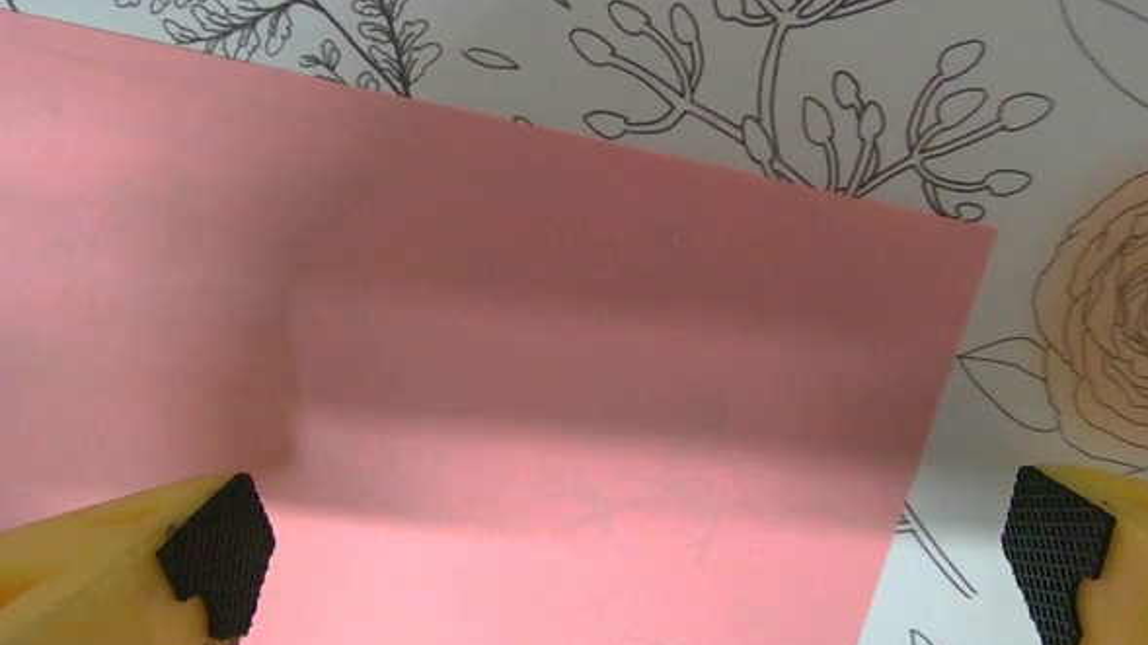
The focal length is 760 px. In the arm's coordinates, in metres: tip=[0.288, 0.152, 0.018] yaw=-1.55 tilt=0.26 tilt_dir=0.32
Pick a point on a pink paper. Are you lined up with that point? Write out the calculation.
Pink paper: at (574, 406)
Spot straight below the gripper: (642, 472)
Offset right in the picture ≈ -0.009 m
Offset up in the picture ≈ 0.010 m
Picture right, in the arm's axes = (cos(yaw), sin(yaw)) = (cos(-1.55), sin(-1.55)) = (0.021, -1.000)
Picture up, in the arm's axes = (-sin(yaw), cos(yaw)) = (1.000, 0.021)
Move = offset right × picture right + offset up × picture up = -0.009 × (0.021, -1.000) + 0.010 × (1.000, 0.021) = (0.010, 0.009) m
Target = tip + move = (0.288, 0.152) + (0.010, 0.009) = (0.298, 0.161) m
Distance to move = √(0.010² + 0.009²) = 0.013 m
Lined up (within 0.02 m)? 0.013 < 0.02, so yes
